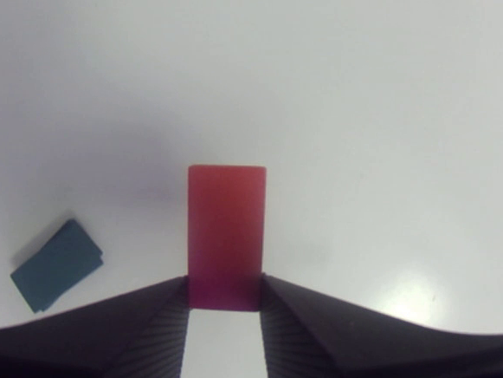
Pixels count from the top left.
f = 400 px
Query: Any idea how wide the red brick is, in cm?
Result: 2.5 cm
